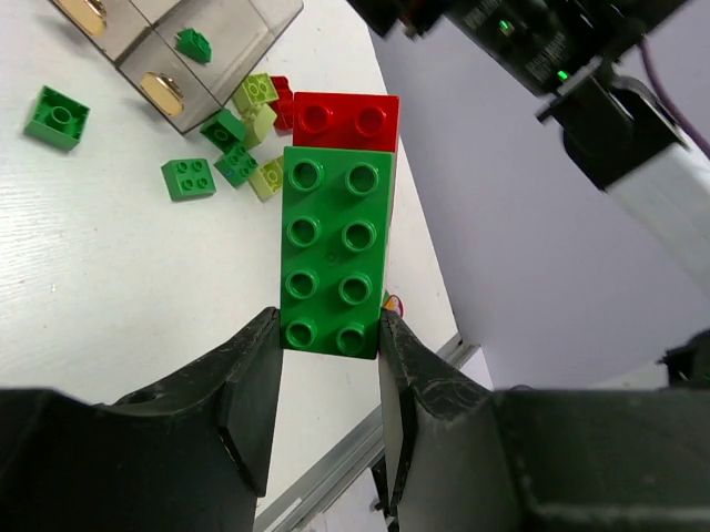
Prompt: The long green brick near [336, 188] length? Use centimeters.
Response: I'd put the long green brick near [336, 188] at 6.2 cm.

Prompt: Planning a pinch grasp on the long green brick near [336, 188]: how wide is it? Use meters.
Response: 0.031 m, roughly.

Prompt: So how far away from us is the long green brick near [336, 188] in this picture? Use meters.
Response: The long green brick near [336, 188] sits about 0.126 m away.

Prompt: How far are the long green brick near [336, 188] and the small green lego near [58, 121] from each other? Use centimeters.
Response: Straight line: 29.4 cm.

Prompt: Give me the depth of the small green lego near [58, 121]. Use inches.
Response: 12.4 in or so.

